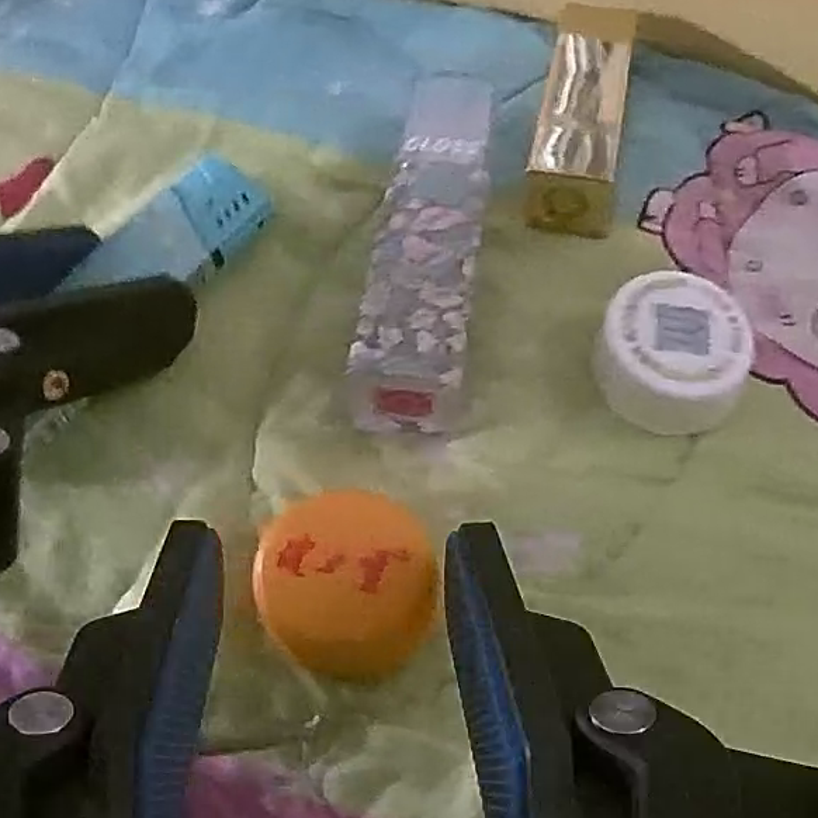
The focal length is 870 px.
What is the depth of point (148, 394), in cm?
16.7
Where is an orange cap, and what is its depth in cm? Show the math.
Location: (343, 567)
Opposite edges: (345, 491), (345, 678)
Size in the image = 678 - 491 = 187 px
True size ≈ 2.9 cm
Depth = focal length * true size / size in the image = 870 * 2.9 / 187 = 13.5 cm
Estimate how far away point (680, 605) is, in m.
0.13
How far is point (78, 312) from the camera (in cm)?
14.0
